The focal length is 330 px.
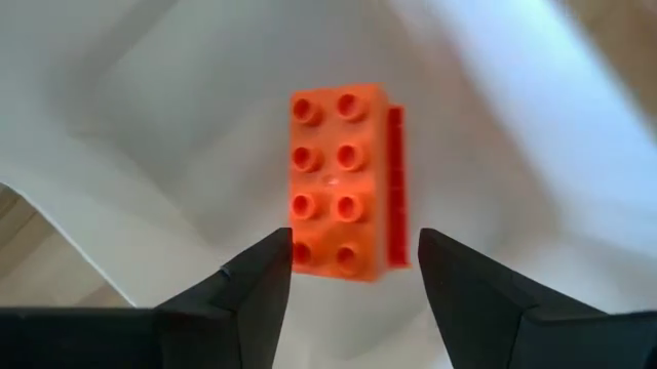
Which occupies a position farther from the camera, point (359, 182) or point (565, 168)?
point (565, 168)

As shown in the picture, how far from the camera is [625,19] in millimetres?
140

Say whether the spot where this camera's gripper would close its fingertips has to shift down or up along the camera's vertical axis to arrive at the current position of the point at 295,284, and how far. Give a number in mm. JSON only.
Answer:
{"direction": "down", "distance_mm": 28}

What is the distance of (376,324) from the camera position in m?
0.162

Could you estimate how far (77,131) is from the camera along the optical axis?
14.4 cm

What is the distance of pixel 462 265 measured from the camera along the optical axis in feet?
0.262

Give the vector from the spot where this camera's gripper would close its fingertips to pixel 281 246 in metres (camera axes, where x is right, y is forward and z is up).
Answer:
(-0.023, -0.020, 0.003)

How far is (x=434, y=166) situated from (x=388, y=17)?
0.068m

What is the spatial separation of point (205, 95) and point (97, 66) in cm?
4.8

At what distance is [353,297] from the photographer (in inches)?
6.30

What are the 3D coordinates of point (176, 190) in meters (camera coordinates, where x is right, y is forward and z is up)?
(-0.072, 0.153, -0.001)

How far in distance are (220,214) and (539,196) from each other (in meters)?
0.148

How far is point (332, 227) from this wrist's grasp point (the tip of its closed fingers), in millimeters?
11

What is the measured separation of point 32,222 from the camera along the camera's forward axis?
15.8cm

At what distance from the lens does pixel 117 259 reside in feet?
0.368

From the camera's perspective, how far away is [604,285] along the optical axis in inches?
6.20

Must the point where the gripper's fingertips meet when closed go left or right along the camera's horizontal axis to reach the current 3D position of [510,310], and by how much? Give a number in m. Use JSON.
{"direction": "right", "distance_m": 0.024}

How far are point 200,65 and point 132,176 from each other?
2.35 inches

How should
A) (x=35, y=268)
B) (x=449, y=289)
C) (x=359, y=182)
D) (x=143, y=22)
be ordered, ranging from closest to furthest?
1. (x=449, y=289)
2. (x=359, y=182)
3. (x=143, y=22)
4. (x=35, y=268)

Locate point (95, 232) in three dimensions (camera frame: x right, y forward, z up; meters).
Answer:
(-0.080, 0.113, -0.015)

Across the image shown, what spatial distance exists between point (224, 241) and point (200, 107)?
62 millimetres

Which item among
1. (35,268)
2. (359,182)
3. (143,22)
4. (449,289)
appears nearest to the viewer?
(449,289)

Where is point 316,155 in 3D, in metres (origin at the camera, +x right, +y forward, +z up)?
(-0.005, 0.110, 0.011)

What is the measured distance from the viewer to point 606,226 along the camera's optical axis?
15.3 centimetres

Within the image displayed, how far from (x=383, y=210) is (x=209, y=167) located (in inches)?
3.29

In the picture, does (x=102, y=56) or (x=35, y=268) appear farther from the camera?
(x=35, y=268)
